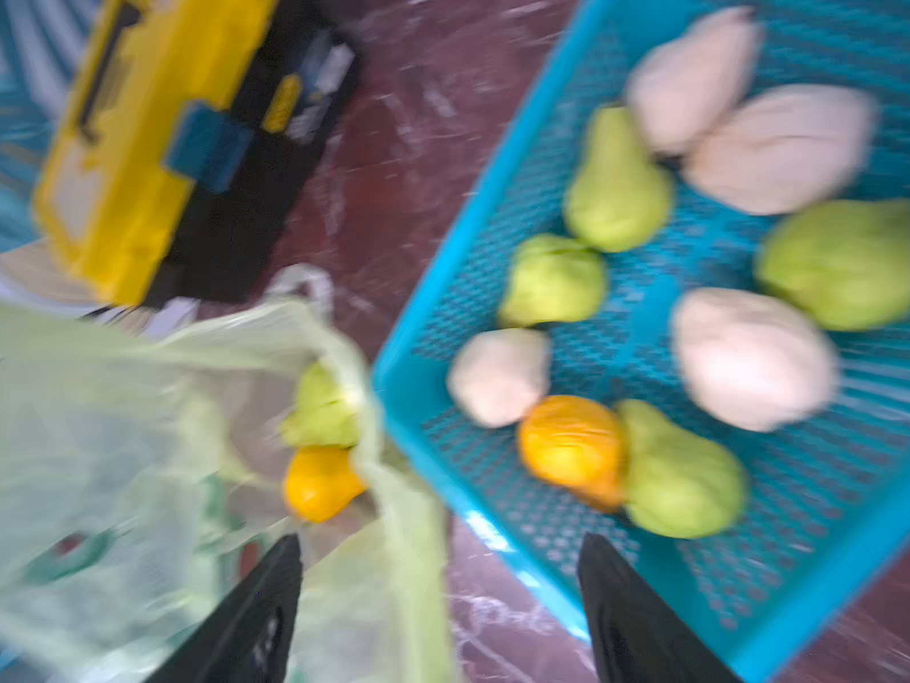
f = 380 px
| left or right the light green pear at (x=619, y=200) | right |
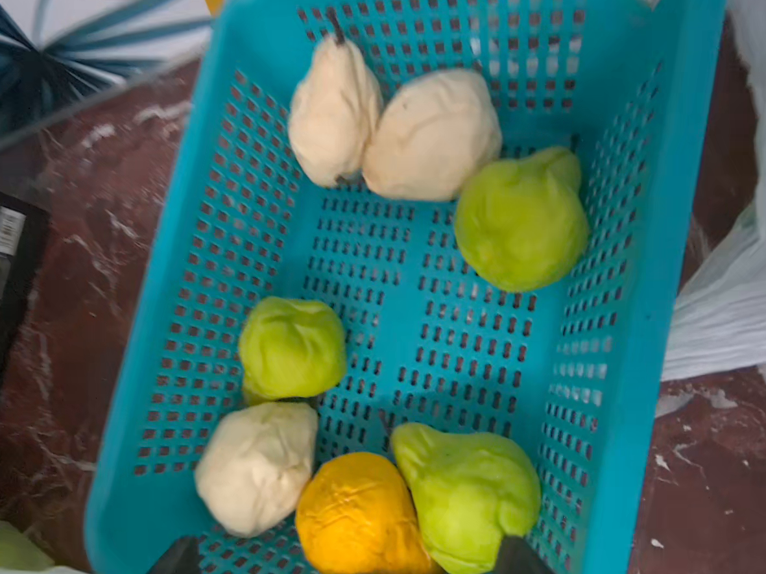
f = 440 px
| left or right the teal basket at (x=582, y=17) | right |
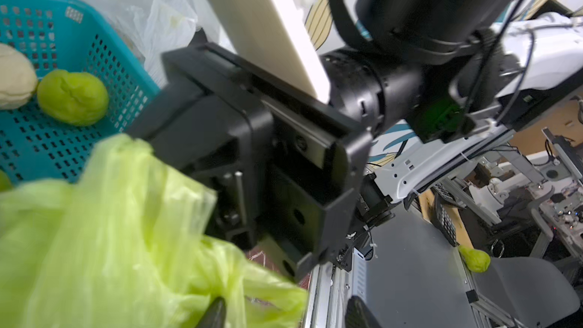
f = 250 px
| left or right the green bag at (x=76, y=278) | left |
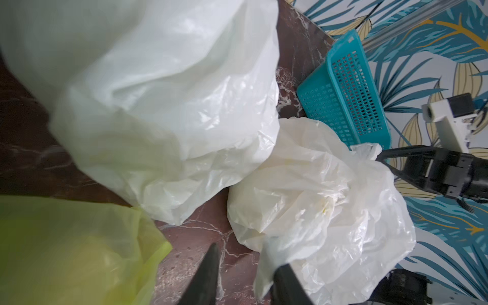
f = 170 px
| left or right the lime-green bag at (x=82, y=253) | left |
